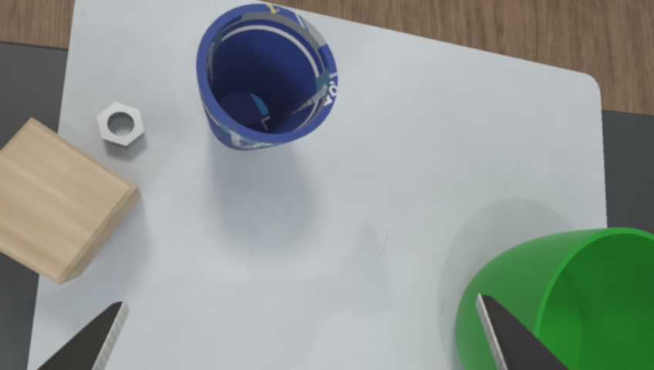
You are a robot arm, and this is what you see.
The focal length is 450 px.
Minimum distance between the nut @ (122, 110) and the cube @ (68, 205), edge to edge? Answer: 1.0 cm
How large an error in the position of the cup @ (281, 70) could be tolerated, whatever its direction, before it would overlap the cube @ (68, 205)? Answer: 3.4 cm
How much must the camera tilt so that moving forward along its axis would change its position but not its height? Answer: 69°
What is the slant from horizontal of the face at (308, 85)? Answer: 82°
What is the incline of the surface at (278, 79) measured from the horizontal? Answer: 81°
